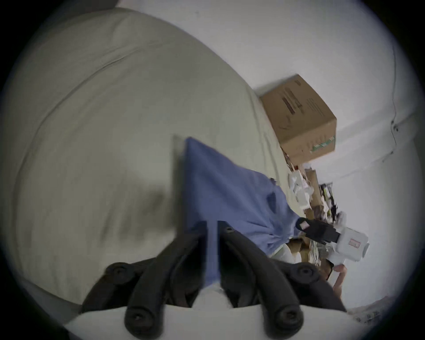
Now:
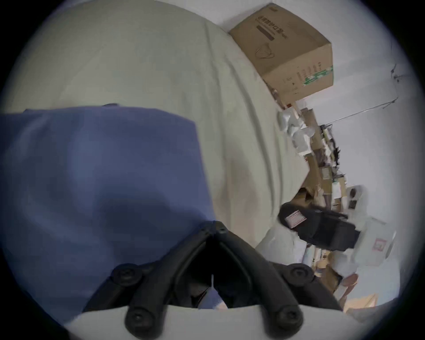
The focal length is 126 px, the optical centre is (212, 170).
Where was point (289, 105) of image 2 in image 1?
[296, 168]
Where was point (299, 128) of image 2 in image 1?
[302, 187]
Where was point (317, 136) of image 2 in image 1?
[317, 194]
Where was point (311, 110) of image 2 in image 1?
[314, 171]
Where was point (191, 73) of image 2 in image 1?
[257, 152]
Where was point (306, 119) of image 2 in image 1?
[309, 179]
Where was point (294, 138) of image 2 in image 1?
[297, 195]
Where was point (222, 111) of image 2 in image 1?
[268, 177]
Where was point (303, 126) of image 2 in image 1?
[305, 186]
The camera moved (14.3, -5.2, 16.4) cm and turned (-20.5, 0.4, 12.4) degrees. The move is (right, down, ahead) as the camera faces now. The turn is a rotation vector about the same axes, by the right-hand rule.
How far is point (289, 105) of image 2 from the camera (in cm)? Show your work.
In image 1: (296, 168)
Lens distortion: too large to triangulate
Depth ≈ 87.2 cm
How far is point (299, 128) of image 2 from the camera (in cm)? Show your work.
In image 1: (302, 187)
Lens distortion: too large to triangulate
Depth ≈ 57.5 cm
